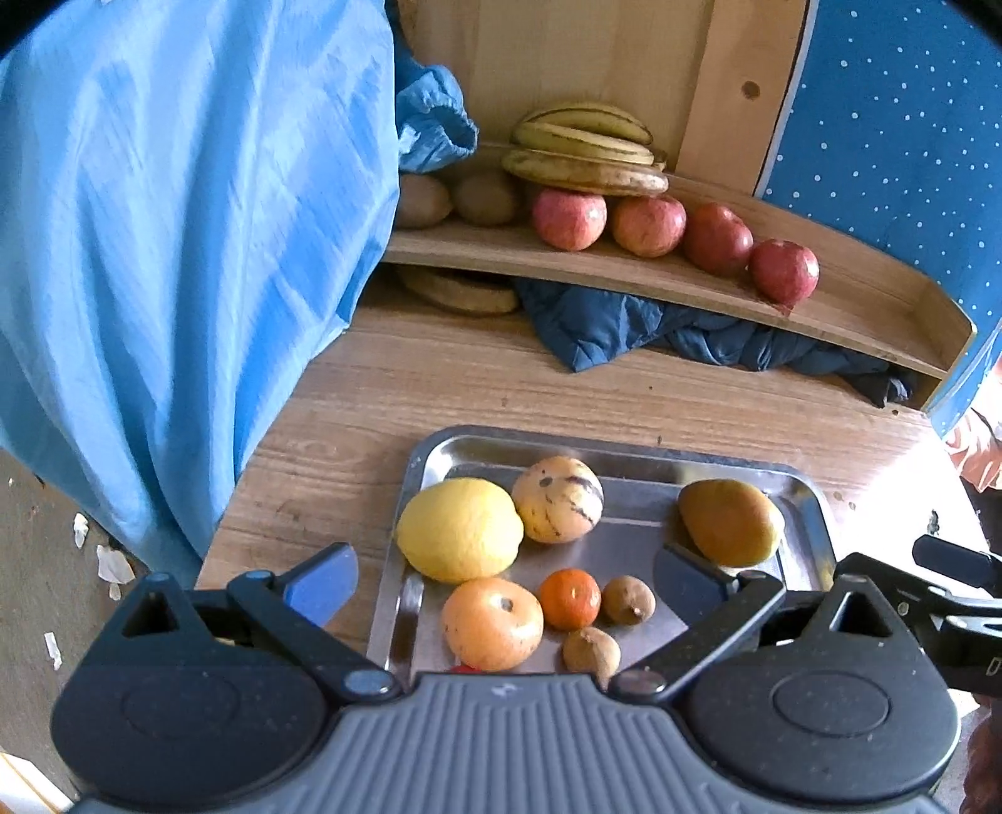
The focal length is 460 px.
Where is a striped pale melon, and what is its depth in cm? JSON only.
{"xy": [557, 499], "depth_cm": 23.6}
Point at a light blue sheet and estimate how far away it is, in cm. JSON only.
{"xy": [175, 251], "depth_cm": 19.1}
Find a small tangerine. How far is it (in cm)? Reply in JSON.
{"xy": [568, 598], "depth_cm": 21.7}
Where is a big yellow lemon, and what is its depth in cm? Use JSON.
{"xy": [460, 530], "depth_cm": 21.1}
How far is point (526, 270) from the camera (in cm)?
34.9
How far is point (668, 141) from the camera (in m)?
0.362
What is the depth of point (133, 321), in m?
0.185
